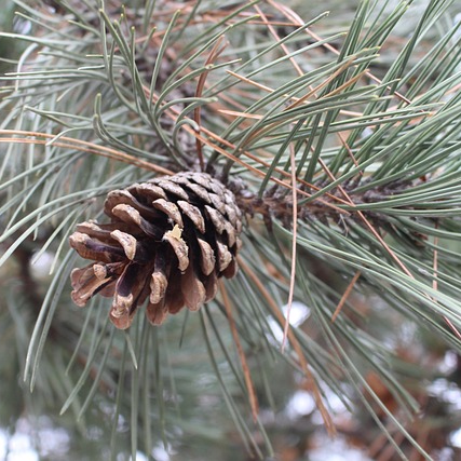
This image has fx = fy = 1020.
Query: How wide do my fingers need to spread to hold the brown pine cone at (160, 247) in cm?
Result: 4.5 cm
